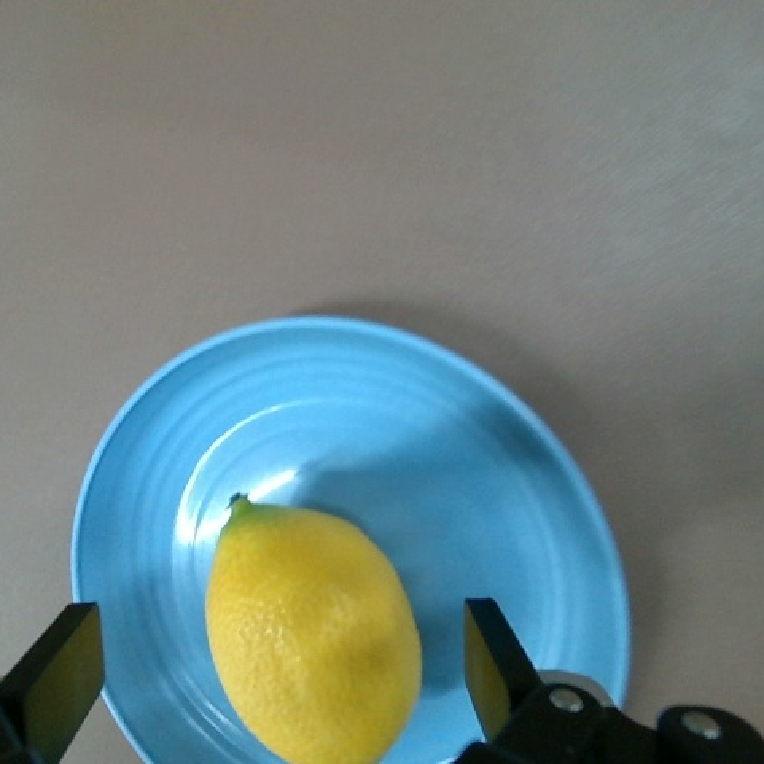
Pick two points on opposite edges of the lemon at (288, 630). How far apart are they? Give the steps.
True size ≈ 6.3 cm
Edge pixels: (207, 630), (417, 630)
Apparent size = 417 - 207 = 210 px
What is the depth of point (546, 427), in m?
0.188
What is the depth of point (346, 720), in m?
0.165
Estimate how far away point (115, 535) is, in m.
0.237
